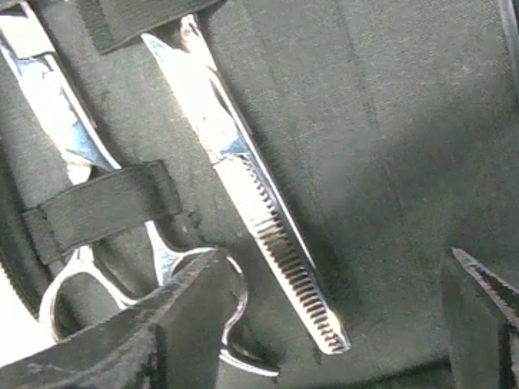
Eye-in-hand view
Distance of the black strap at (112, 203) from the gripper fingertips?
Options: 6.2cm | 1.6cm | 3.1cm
6.2cm
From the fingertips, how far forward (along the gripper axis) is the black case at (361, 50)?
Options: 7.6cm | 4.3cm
4.3cm
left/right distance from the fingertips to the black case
right by 0.7cm
